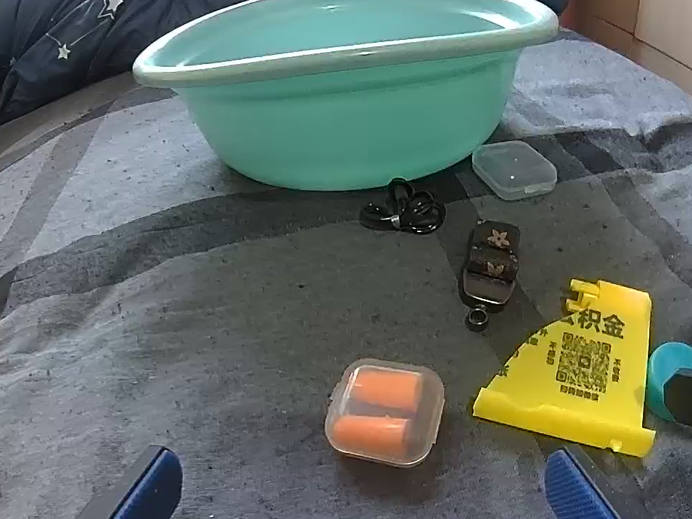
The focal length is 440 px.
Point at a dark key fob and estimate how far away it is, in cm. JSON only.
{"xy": [489, 266], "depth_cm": 17.7}
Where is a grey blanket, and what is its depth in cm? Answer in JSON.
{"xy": [154, 330], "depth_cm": 18.4}
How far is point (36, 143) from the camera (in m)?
0.389
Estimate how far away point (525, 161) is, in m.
0.228
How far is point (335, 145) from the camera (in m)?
0.204
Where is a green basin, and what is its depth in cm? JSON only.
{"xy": [347, 81], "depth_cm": 16.3}
